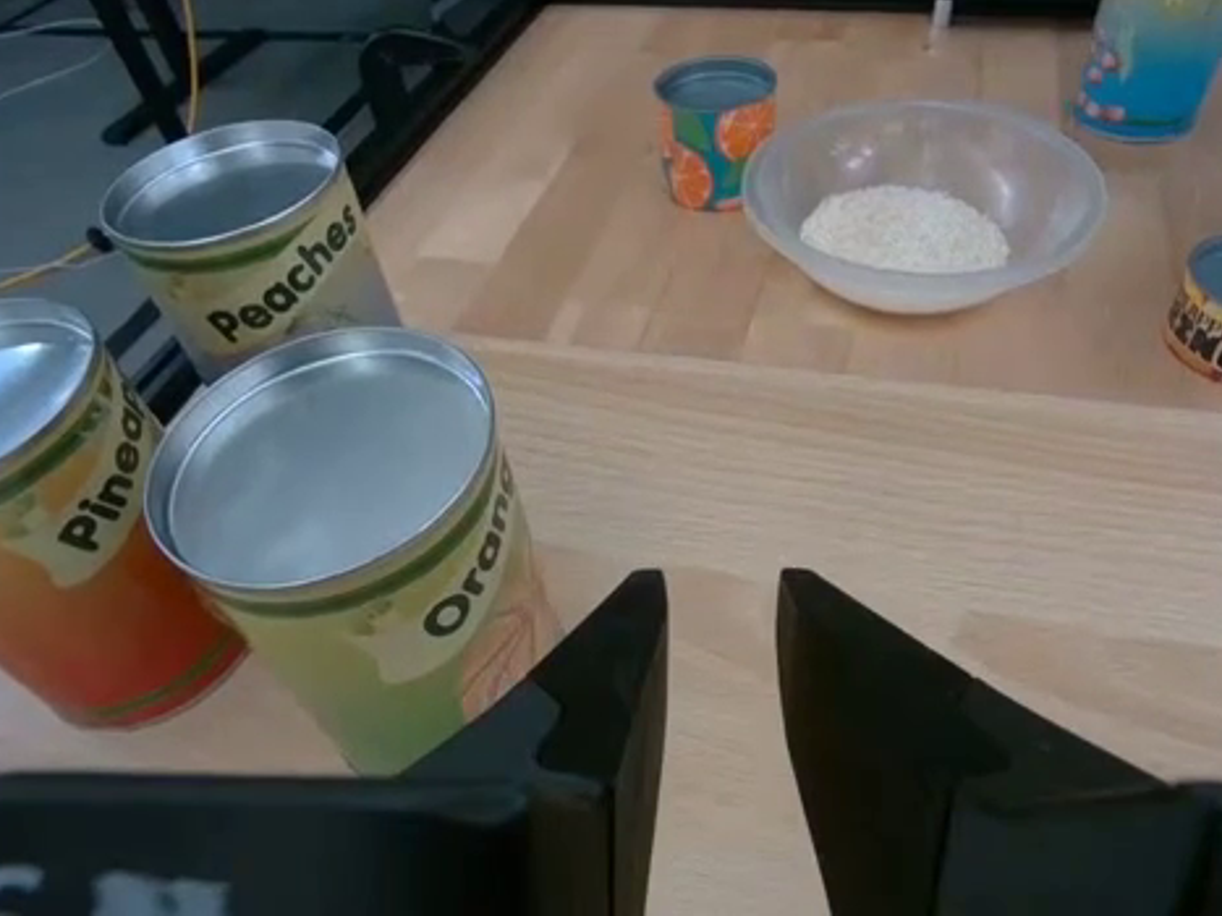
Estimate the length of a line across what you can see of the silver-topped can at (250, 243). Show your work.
Actual size ≈ 6.1 cm
Endpoints: (145, 280), (358, 207)
Apparent size = √((358 - 145)² + (280 - 207)²) = 225 px
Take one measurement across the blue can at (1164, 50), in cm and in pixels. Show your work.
Actual size ≈ 6.7 cm
Endpoints: (1094, 30), (1218, 66)
Apparent size = √((1218 - 1094)² + (66 - 30)²) = 129 px
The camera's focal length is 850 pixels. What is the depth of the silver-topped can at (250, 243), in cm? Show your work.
Distance from the camera = focal length · actual size / apparent size = 850 · 6.1 / 225 = 23.0 cm
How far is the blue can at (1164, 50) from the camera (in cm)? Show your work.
Distance from the camera = focal length · actual size / apparent size = 850 · 6.7 / 129 = 44.1 cm
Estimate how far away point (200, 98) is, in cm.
280.6
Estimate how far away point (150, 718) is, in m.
0.238
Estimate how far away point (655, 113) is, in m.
0.548
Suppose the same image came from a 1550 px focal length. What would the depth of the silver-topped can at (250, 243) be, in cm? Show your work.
Distance from the camera = focal length · actual size / apparent size = 1550 · 6.1 / 225 = 42.0 cm
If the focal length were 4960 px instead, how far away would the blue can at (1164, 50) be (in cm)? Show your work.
Distance from the camera = focal length · actual size / apparent size = 4960 · 6.7 / 129 = 257.6 cm
